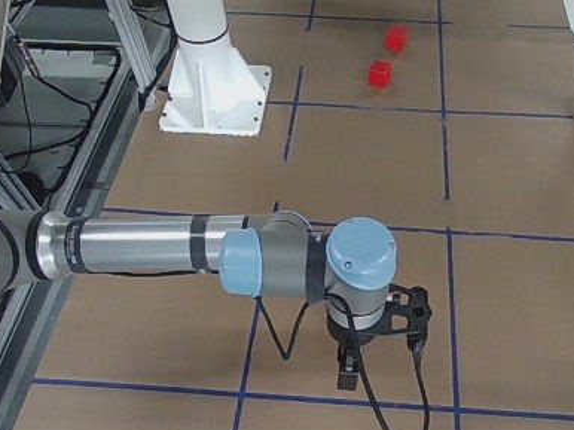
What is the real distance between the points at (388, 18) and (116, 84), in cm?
151.8
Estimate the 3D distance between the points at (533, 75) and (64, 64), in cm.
230.2
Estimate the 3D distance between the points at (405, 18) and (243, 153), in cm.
72.9
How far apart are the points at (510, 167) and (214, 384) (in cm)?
85.5
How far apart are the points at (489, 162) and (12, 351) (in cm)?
174.0
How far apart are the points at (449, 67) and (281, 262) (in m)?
1.166
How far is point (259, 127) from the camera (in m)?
1.422
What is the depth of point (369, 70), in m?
1.532
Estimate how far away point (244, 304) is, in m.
1.135
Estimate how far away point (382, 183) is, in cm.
131.8
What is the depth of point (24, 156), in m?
2.291
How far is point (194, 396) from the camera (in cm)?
102.3
